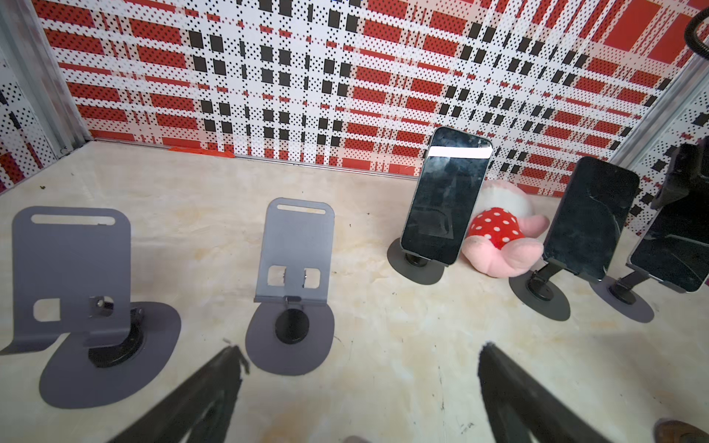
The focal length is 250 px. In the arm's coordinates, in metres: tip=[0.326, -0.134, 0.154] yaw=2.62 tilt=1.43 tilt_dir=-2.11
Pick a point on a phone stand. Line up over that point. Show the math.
Phone stand: pixel (291, 326)
Where the gripper would land: below the picture
Offset right in the picture ~ -0.040 m
Offset up in the picture ~ 0.098 m
Picture right, in the arm's axes = (cos(yaw), sin(yaw)) = (cos(2.62), sin(2.62)) = (-0.867, 0.498)
Picture up, in the arm's axes = (-sin(yaw), cos(yaw)) = (-0.498, -0.867)
Move = offset right * picture right + offset up * picture up = -0.040 * (-0.867, 0.498) + 0.098 * (-0.498, -0.867) = (-0.014, -0.105) m
New position = tip + move = (0.326, -0.134) + (-0.014, -0.105) = (0.312, -0.239) m
Distance to move = sqrt((-0.014)**2 + (-0.105)**2) = 0.106 m
Lined up already (within 0.02 m)? 0.106 >= 0.02, so no
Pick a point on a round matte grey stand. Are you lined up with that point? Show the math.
Round matte grey stand: pixel (427, 274)
Where the gripper would land: below the picture
Offset right in the picture ~ 0.124 m
Offset up in the picture ~ 0.195 m
Picture right, in the arm's axes = (cos(yaw), sin(yaw)) = (cos(2.62), sin(2.62)) = (-0.867, 0.498)
Picture up, in the arm's axes = (-sin(yaw), cos(yaw)) = (-0.498, -0.867)
Move = offset right * picture right + offset up * picture up = 0.124 * (-0.867, 0.498) + 0.195 * (-0.498, -0.867) = (-0.205, -0.107) m
New position = tip + move = (0.326, -0.134) + (-0.205, -0.107) = (0.121, -0.241) m
Distance to move = sqrt((-0.205)**2 + (-0.107)**2) = 0.231 m
Lined up (within 0.02 m)? 0.231 >= 0.02, so no
